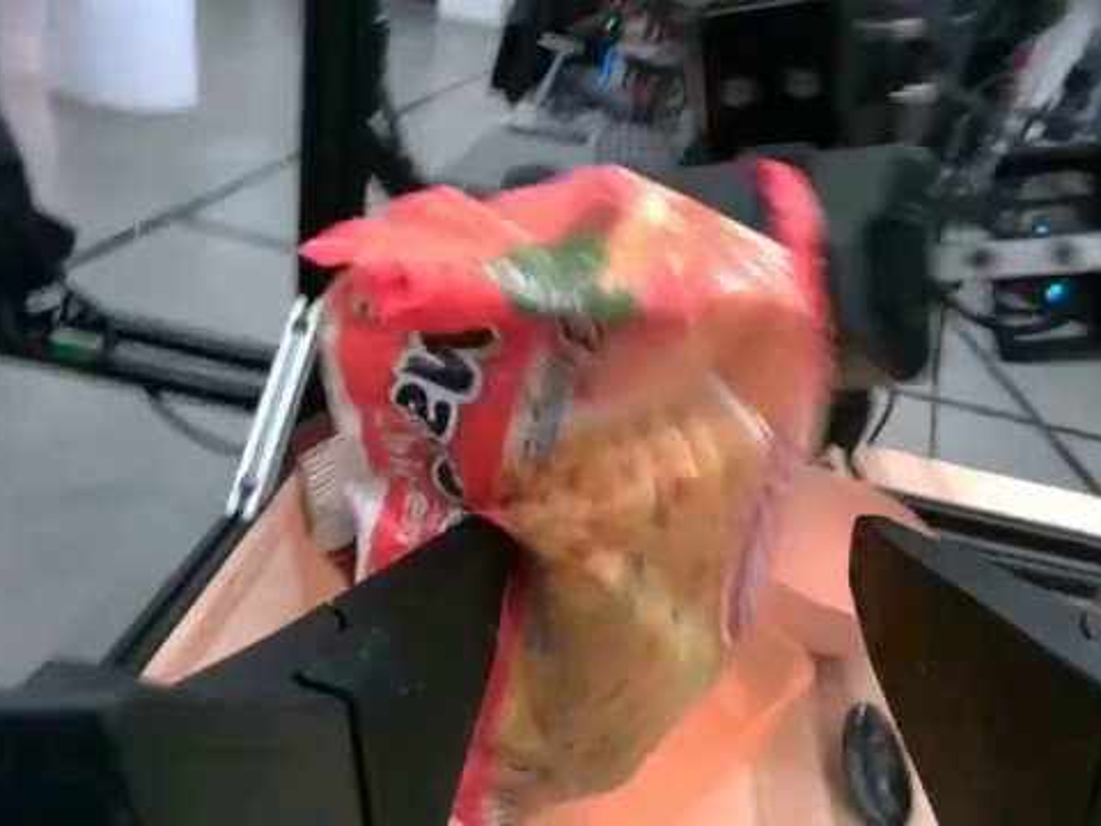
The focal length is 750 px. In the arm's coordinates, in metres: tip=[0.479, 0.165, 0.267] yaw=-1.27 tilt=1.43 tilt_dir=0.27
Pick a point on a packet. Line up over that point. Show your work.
Packet: at (563, 460)
Spot straight below the gripper: (681, 543)
Error right in the image ≈ -0.020 m
Error up in the image ≈ 0.000 m
Image right, in the arm's axes = (cos(yaw), sin(yaw)) = (cos(-1.27), sin(-1.27)) = (0.296, -0.955)
Image up, in the arm's axes = (-sin(yaw), cos(yaw)) = (0.955, 0.296)
Move = error right × image right + error up × image up = -0.020 × (0.296, -0.955) + 0.000 × (0.955, 0.296) = (-0.006, 0.019) m
Target = tip + move = (0.479, 0.165) + (-0.006, 0.019) = (0.473, 0.184) m
Length of the move = √((-0.006)² + 0.019²) = 0.01992 m
Lined up to begin with (within 0.02 m)? 0.01992 < 0.02, so yes
